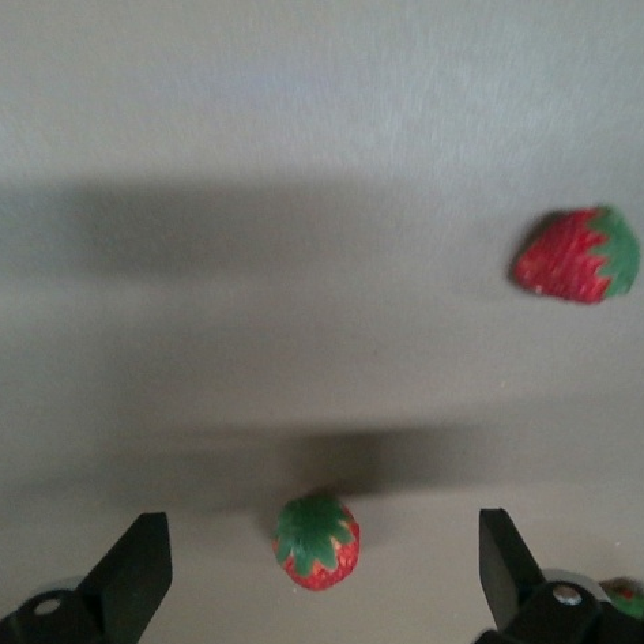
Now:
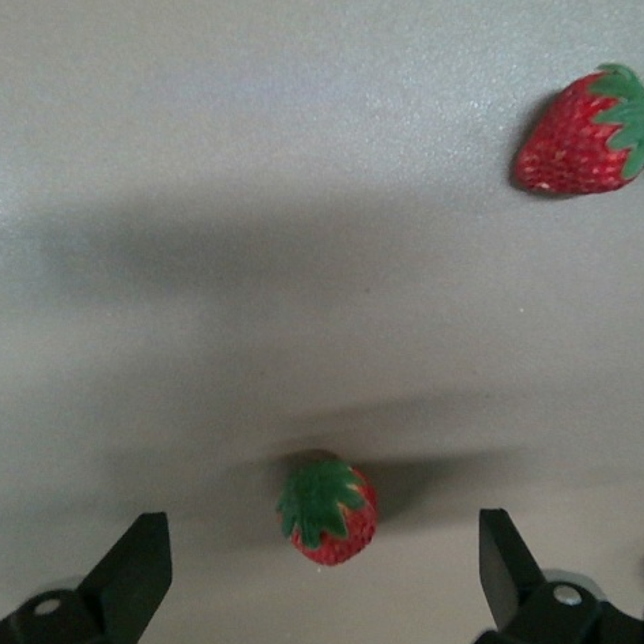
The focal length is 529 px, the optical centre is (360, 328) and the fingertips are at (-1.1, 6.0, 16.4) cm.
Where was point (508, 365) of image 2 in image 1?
[484, 428]
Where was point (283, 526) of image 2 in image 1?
[278, 552]
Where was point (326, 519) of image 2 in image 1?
[317, 550]
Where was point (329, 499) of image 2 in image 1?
[322, 533]
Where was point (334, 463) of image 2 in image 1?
[328, 501]
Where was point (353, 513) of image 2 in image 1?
[341, 547]
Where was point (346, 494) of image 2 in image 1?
[337, 530]
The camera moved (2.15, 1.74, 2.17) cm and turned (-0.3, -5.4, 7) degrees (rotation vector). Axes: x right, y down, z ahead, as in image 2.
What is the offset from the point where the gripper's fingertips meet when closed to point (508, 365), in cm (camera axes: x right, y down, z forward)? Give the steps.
Same point in image 1: (484, 428)
Lens distortion: small
Corrected for the turn = (484, 428) rotated by (0.3, 5.4, -7) degrees = (549, 409)
Disparity in y = 409 - 365 = 44 px
Pixels from centre = 409 - 328 = 81 px
Depth = (focal length · move down - pixels from centre · move ahead) / disparity = (529 · 1.74 - 81 · 2.17) / 44 = (920.46 - 175.77) / 44 = 744.69 / 44 = 16.9 cm
Right of the camera = (x - centre x) · depth / focal length = (508 - 360) · 16.9 / 529 = 4.7 cm
Down from the camera = (y - centre y) · depth / focal length = (365 - 328) · 16.9 / 529 = 1.2 cm
Offset = (right, down, depth) - fingertips = (4.7, 1.2, 16.9) - (-1.1, 6.0, 16.4) = (5.8, -4.8, 0.5) cm
If I closed now, would that point be between the fingertips? no
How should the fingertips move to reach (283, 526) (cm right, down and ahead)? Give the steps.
Same point in image 1: (278, 552)
Lens distortion: small
Corrected for the turn = (278, 552) rotated by (0.3, 5.4, -7) degrees = (356, 552)
Disparity in x = 356 - 283 = 73 px
Pixels from centre = 356 - 360 = -4 px
Depth = (focal length · move right - pixels from centre · move ahead) / disparity = (529 · 2.15 - (-4) · 2.17) / 73 = (1137.35 - (-8.68)) / 73 = 1146.03 / 73 = 15.7 cm
Right of the camera = (x - centre x) · depth / focal length = (283 - 360) · 15.7 / 529 = -2.3 cm
Down from the camera = (y - centre y) · depth / focal length = (526 - 328) · 15.7 / 529 = 5.9 cm
Offset = (right, down, depth) - fingertips = (-2.3, 5.9, 15.7) - (-1.1, 6.0, 16.4) = (-1.2, -0.1, -0.7) cm
If I closed now, would that point be between the fingertips? yes
